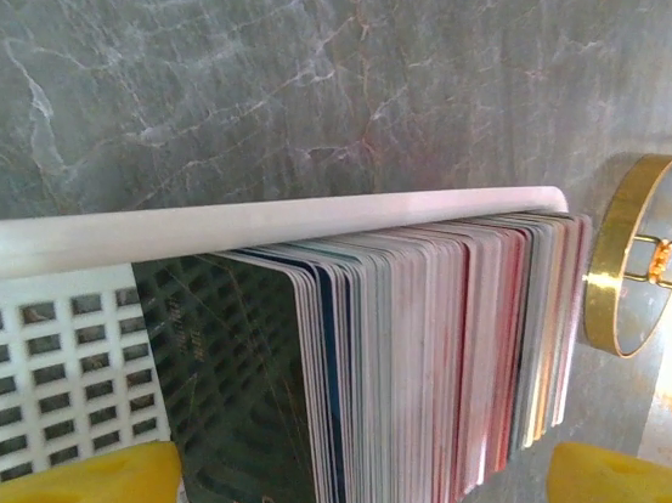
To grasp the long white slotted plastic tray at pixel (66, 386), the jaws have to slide left.
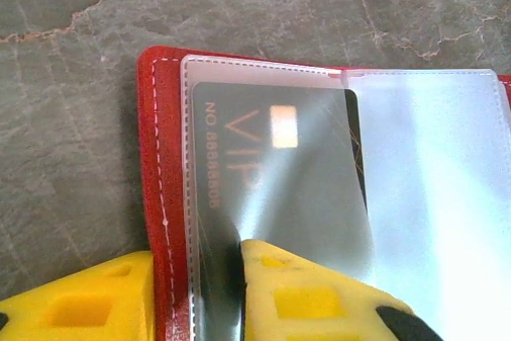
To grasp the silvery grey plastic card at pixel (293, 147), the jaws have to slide right.
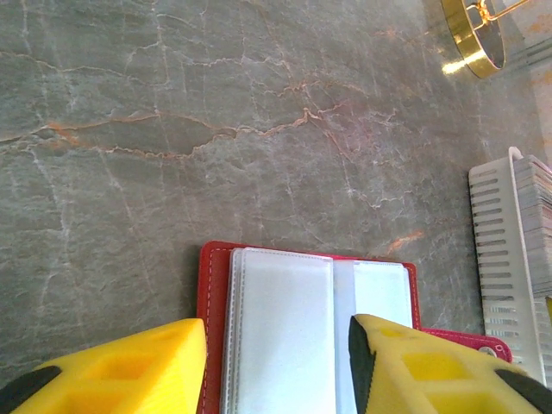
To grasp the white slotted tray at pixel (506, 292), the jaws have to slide right.
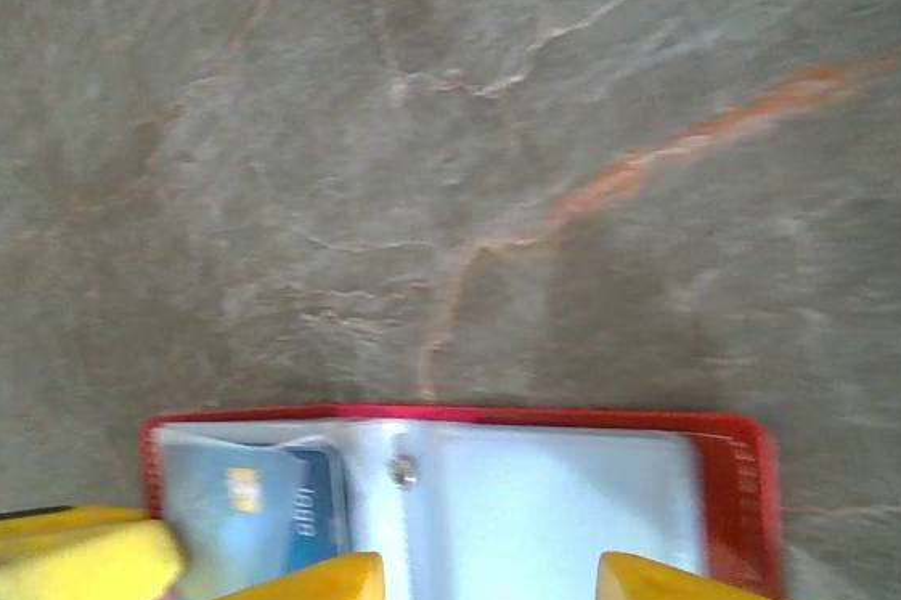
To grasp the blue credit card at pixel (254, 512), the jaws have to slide left.
